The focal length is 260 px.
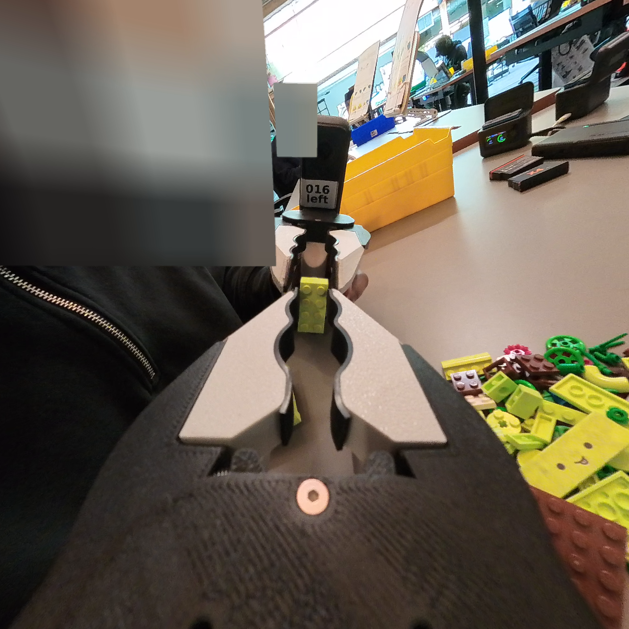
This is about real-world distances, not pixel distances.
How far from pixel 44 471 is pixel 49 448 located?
11 millimetres

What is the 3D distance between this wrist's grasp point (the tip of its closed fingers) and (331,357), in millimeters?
136

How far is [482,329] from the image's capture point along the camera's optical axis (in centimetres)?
21.7

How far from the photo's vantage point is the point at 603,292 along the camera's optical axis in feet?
0.638

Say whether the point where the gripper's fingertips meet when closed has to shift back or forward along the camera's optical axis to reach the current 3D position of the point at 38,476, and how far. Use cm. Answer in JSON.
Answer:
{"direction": "back", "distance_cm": 1.8}

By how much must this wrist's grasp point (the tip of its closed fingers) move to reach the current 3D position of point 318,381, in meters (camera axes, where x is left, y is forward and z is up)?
(-0.004, 0.103, -0.080)

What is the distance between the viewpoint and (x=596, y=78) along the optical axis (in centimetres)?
42.8

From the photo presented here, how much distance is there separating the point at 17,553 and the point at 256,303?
297 millimetres

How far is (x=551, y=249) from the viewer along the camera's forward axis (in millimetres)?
251

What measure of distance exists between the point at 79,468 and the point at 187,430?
144mm

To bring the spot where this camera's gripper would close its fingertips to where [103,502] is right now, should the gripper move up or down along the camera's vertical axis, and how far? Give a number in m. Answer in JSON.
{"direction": "down", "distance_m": 0.052}

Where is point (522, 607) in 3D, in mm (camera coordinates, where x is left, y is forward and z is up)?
(-30, 38, -42)

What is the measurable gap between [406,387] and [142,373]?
206 millimetres

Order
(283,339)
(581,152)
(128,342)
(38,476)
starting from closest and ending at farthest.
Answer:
(283,339), (38,476), (128,342), (581,152)

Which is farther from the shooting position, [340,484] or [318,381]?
[318,381]

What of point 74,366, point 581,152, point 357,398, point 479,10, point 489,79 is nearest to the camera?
point 357,398

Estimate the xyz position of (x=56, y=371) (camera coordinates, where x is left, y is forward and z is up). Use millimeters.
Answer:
(155, 159, -34)

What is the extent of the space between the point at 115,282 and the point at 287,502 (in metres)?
0.246

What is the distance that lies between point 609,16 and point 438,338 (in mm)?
2534

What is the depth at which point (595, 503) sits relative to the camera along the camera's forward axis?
0.110m

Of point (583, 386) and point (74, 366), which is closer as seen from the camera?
point (583, 386)

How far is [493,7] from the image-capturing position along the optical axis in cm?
412.1

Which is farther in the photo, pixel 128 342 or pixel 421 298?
pixel 421 298

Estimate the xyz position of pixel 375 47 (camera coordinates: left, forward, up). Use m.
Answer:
(-0.433, 1.870, 1.893)

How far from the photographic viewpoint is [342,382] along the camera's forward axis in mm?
79

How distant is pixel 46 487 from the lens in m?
0.134

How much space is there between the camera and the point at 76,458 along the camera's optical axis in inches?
5.94
